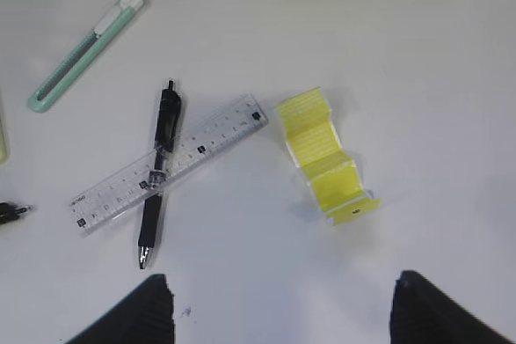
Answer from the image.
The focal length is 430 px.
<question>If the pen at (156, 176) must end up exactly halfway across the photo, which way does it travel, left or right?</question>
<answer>Right</answer>
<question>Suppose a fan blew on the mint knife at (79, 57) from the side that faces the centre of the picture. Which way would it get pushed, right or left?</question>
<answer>Left</answer>
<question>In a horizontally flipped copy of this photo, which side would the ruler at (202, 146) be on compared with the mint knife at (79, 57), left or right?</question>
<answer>Left</answer>
